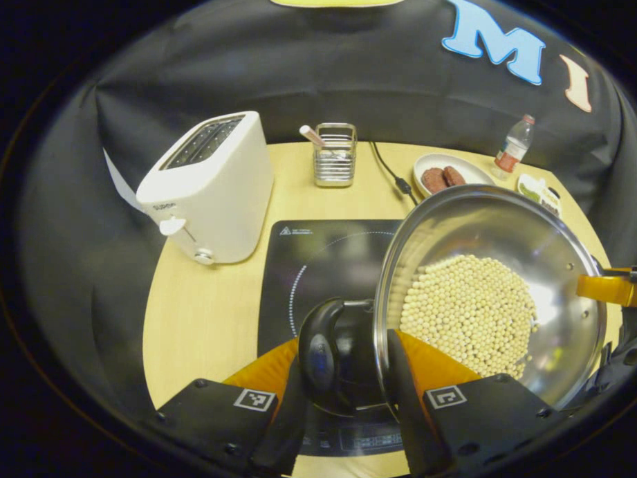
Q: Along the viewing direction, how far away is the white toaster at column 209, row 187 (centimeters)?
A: 19.5
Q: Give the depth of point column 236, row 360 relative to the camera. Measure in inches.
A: 8.9
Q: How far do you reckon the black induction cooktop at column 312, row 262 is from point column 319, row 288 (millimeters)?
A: 36
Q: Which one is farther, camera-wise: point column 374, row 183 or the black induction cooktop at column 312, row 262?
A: point column 374, row 183
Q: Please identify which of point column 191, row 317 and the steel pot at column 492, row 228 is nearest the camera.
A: steel pot at column 492, row 228
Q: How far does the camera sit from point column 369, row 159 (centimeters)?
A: 47.2
